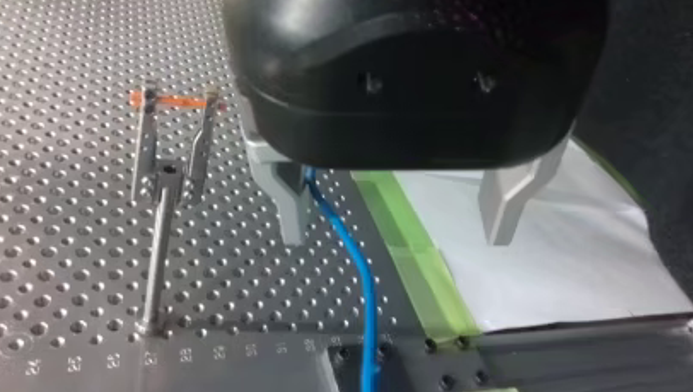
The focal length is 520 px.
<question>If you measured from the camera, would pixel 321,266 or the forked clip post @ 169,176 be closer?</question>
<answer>The forked clip post @ 169,176</answer>
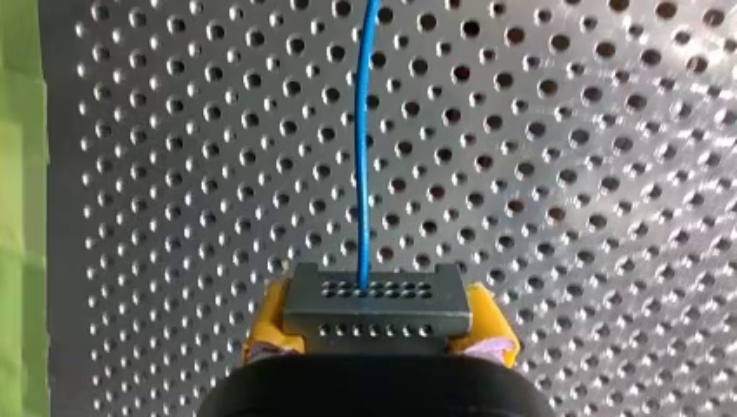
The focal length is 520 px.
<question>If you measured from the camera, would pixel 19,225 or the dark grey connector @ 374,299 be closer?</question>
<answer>The dark grey connector @ 374,299</answer>
